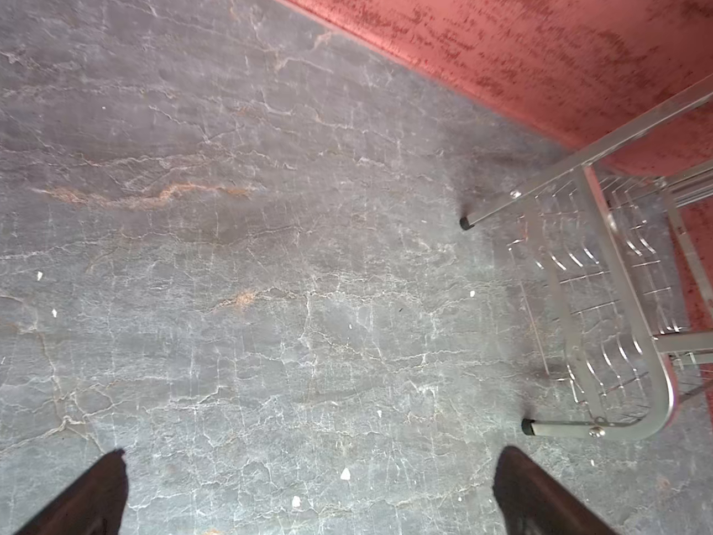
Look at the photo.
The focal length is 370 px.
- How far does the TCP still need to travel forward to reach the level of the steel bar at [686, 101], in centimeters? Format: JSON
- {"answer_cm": 22.6}
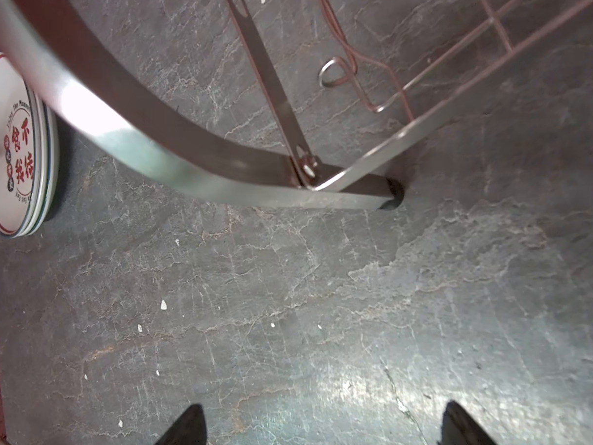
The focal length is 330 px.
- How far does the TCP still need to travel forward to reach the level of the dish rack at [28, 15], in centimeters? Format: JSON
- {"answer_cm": 0.6}
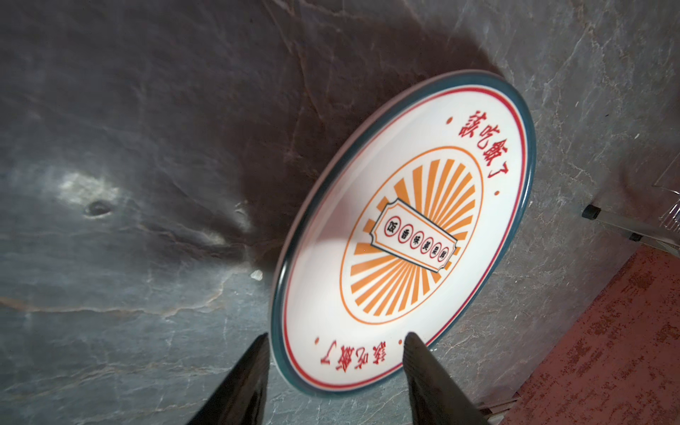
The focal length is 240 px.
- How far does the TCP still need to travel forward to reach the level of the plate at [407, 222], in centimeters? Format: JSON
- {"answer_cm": 5.4}
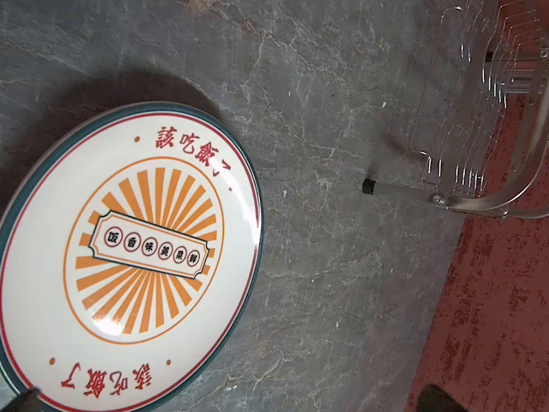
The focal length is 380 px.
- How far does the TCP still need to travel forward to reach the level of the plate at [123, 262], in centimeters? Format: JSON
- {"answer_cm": 12.2}
